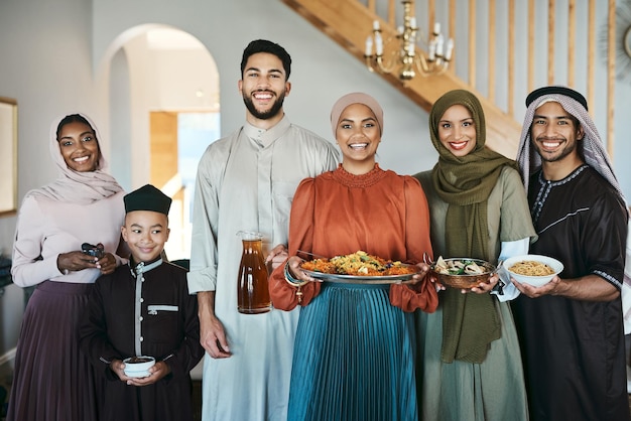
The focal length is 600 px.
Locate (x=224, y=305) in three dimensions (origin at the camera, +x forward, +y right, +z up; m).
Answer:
(2.05, -0.31, -0.32)

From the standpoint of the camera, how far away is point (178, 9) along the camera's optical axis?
5172mm

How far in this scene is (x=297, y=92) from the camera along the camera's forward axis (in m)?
5.18

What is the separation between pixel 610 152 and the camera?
184 inches

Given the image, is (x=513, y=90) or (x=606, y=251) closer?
(x=606, y=251)

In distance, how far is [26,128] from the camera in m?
4.19

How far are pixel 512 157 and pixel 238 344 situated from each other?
3317mm

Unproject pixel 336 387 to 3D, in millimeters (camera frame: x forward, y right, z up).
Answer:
(1815, 62, -533)

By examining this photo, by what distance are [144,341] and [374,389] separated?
2.63 ft

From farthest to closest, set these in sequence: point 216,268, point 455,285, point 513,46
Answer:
point 513,46 > point 216,268 > point 455,285

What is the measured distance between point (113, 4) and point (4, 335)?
2937mm

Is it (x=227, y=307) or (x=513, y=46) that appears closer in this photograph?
(x=227, y=307)

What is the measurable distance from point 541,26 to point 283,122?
378cm

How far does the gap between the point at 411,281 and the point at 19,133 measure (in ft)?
11.1

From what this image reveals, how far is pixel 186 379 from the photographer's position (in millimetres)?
2092

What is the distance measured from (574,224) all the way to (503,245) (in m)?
0.24

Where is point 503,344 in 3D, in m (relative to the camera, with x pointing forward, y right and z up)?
(1.93, 0.60, -0.43)

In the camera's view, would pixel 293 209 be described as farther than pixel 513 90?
No

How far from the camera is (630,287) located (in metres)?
2.12

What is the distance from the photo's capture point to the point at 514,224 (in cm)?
194

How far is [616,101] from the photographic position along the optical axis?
5066 millimetres

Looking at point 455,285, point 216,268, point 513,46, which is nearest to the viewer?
point 455,285

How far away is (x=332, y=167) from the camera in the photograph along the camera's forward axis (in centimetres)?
213
